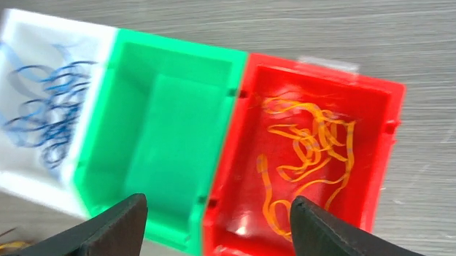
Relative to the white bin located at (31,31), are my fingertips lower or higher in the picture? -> Lower.
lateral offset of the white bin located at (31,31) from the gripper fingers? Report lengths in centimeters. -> 18.4 cm left.
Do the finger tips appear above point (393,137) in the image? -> No.
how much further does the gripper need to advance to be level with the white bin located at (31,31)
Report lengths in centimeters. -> 21.6 cm.
